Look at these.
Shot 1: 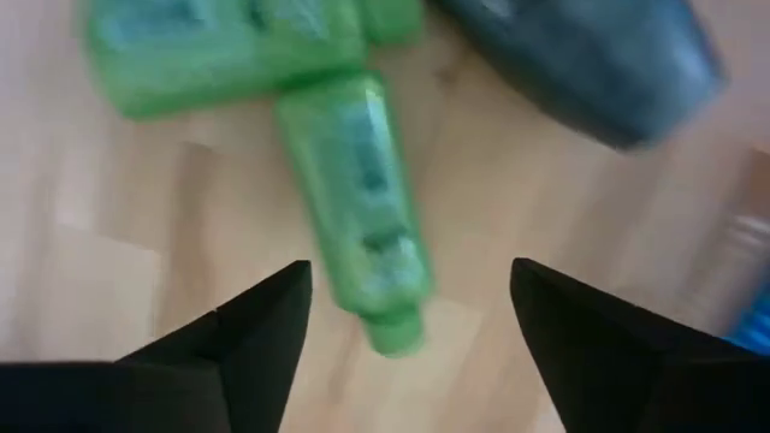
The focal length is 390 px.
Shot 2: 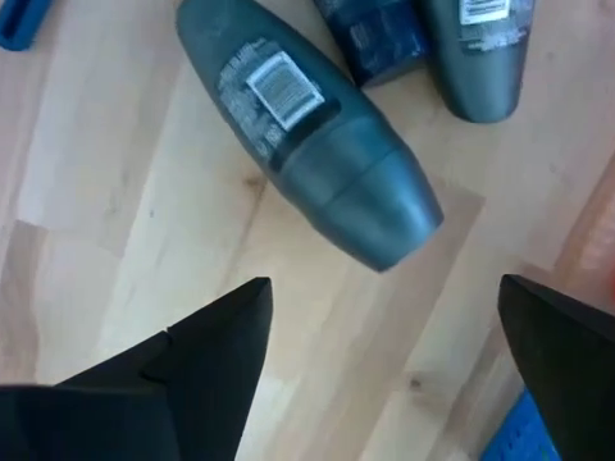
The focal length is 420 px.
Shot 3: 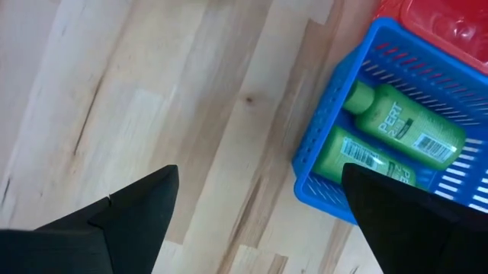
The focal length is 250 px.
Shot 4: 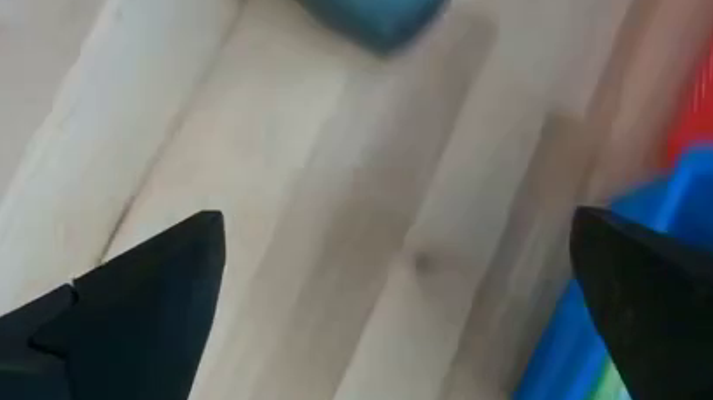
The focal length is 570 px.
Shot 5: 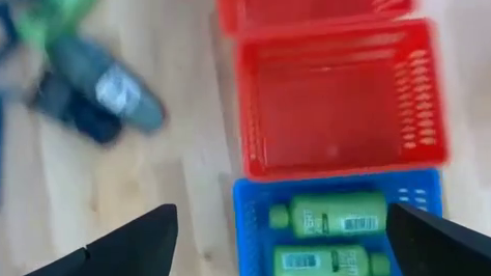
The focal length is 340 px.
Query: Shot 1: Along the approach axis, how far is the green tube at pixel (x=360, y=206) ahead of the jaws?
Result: approximately 2cm
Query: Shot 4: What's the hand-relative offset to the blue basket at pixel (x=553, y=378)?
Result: right: 5cm, then down: 7cm, then forward: 4cm
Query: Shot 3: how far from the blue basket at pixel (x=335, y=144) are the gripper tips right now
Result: approximately 8cm
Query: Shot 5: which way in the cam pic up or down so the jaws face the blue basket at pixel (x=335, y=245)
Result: down
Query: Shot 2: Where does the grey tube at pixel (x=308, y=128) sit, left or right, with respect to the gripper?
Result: left
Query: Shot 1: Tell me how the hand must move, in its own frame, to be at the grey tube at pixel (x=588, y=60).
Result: right: 4cm, then up: 6cm, then forward: 1cm
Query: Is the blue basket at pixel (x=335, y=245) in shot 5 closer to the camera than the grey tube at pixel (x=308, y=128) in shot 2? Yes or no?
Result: no
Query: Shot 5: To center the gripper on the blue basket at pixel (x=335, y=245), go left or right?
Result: right
